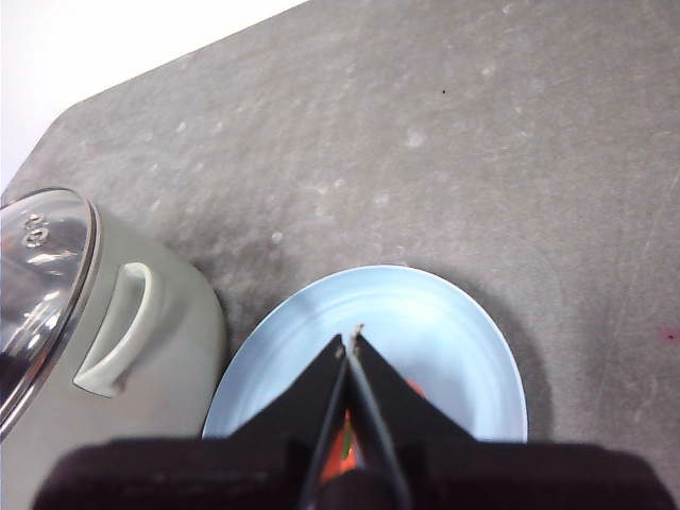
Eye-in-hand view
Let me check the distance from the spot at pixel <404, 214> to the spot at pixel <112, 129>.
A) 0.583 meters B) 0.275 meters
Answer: A
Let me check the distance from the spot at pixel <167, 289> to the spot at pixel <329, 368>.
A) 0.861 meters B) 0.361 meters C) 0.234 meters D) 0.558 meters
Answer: C
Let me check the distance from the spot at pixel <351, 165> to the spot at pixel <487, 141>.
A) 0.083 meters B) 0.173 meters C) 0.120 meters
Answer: C
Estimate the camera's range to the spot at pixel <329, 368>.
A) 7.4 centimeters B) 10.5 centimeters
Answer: B
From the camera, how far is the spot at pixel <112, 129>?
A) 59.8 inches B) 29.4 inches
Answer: B
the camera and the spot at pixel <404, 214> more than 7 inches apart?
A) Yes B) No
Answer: A
